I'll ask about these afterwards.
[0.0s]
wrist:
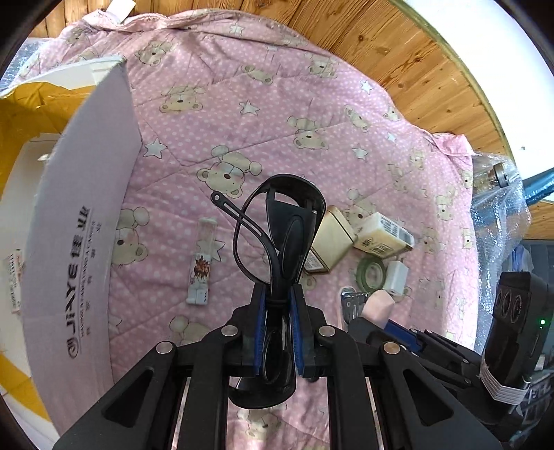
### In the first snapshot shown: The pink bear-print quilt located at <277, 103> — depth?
approximately 0.254 meters

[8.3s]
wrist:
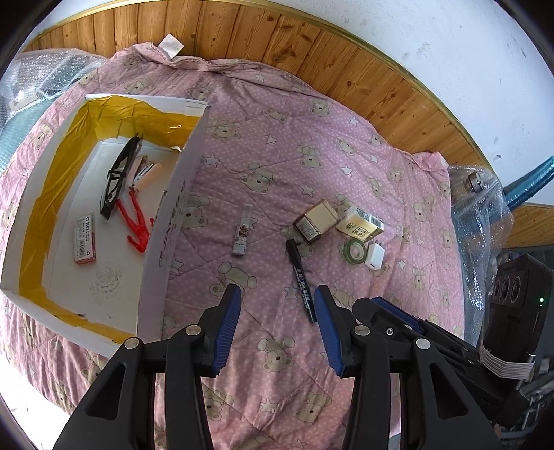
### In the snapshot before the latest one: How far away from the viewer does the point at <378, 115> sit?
approximately 0.326 meters

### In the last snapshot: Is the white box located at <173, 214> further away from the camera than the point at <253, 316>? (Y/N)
N

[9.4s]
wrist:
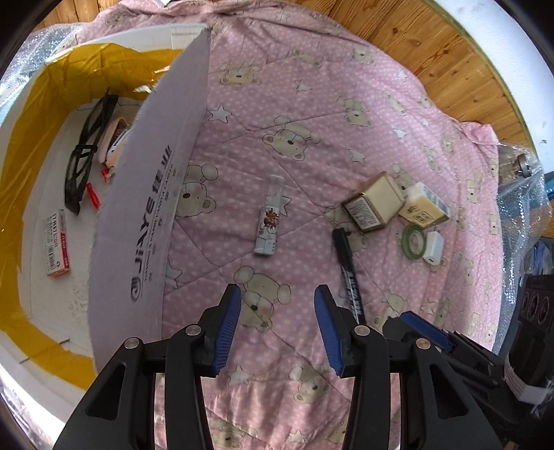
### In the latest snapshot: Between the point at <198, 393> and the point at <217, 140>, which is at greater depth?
the point at <217, 140>

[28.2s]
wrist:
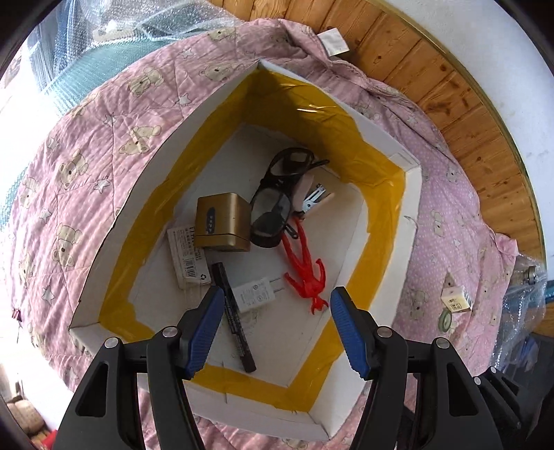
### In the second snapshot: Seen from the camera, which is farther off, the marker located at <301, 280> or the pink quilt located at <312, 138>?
the pink quilt

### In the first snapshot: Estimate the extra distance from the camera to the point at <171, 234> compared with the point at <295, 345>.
approximately 0.110 meters

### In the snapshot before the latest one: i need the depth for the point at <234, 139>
approximately 0.214 meters

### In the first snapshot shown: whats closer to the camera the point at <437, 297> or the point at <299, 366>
the point at <299, 366>

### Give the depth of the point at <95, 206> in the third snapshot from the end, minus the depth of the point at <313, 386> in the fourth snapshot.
0.060 meters

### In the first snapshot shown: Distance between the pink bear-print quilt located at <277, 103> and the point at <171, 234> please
approximately 0.219 meters

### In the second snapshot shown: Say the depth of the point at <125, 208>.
approximately 0.257 meters

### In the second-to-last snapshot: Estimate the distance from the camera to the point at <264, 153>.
approximately 0.219 meters

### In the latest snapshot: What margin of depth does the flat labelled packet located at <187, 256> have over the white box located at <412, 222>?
approximately 0.041 meters

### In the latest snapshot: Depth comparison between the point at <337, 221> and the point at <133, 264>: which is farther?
the point at <337, 221>

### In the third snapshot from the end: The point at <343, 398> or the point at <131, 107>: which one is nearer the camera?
the point at <131, 107>

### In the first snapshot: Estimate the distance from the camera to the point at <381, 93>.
approximately 0.316 meters

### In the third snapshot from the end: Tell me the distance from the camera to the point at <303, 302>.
approximately 0.310 meters

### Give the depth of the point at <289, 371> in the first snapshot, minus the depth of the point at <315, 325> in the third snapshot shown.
-0.104 meters

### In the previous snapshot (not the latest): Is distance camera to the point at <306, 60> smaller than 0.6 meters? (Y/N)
Y

